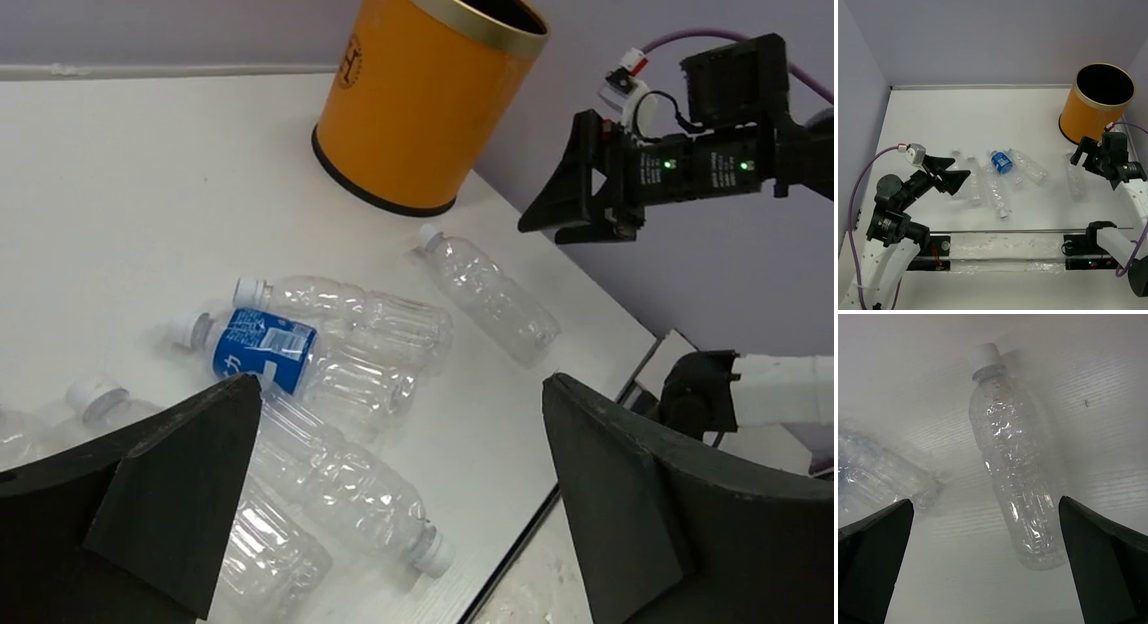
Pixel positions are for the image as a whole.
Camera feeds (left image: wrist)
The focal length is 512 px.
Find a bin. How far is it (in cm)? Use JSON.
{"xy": [423, 105], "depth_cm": 58.3}
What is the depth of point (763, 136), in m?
0.402
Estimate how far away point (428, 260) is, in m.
0.649
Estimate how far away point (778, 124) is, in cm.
39.0
